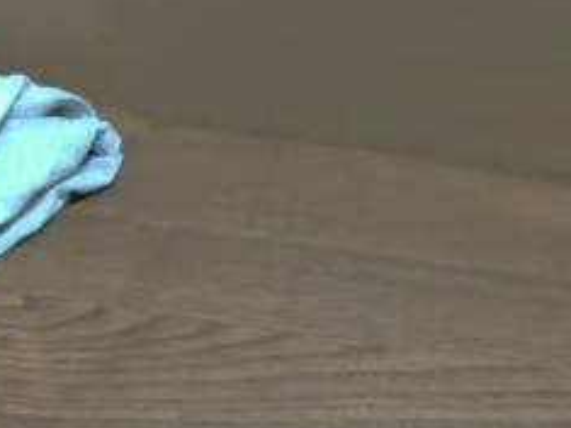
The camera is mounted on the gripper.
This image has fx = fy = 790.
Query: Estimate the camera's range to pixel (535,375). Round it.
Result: 41 cm from the camera.
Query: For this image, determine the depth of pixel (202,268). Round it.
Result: Maybe 44 cm.
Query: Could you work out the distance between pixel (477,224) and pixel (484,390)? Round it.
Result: 18 cm
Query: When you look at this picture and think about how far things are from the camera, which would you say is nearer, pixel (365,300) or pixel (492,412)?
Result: Pixel (492,412), it seems.
